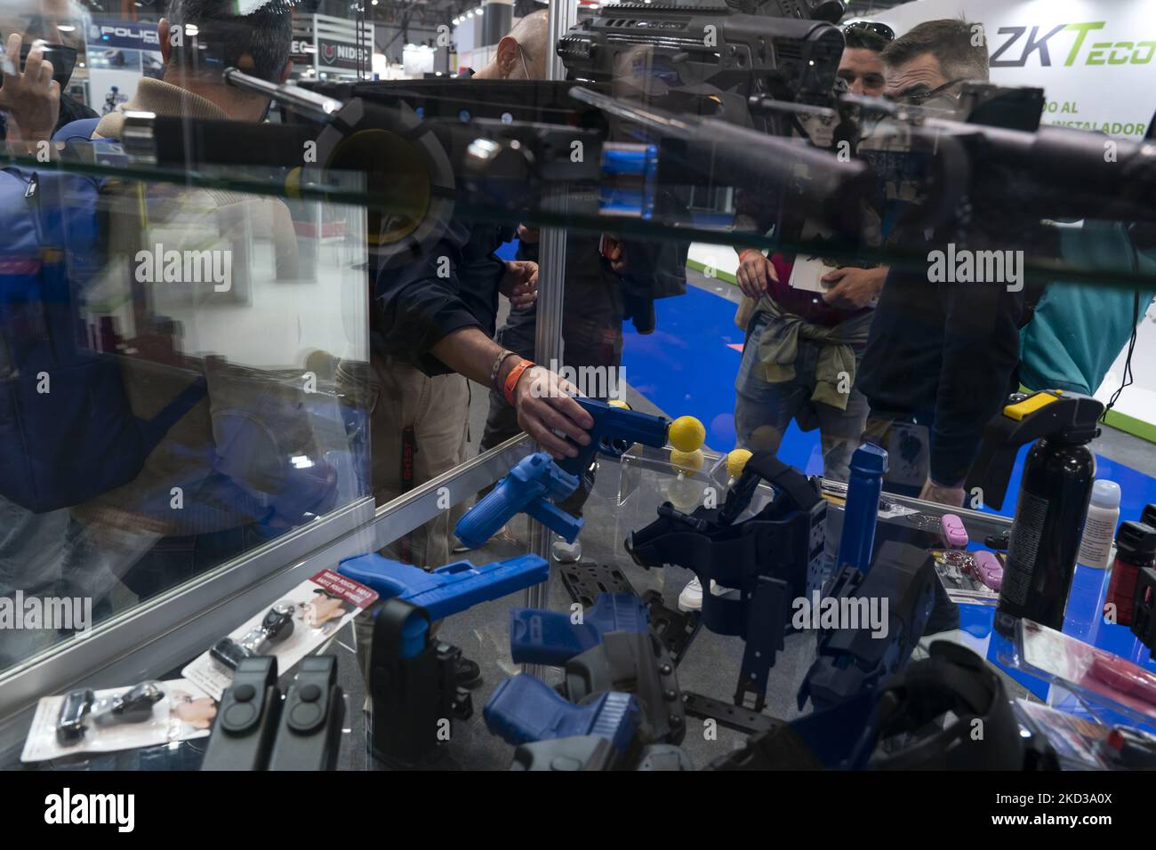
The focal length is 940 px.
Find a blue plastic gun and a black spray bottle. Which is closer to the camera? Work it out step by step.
Blue plastic gun: pixel (444, 584), depth ≈ 89.2 cm
Black spray bottle: pixel (1039, 499), depth ≈ 100.6 cm
Comparison: 89.2 < 100.6
Closer: blue plastic gun
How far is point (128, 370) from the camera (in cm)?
130.4
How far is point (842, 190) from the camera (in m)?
0.629
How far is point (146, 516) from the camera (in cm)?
139.0
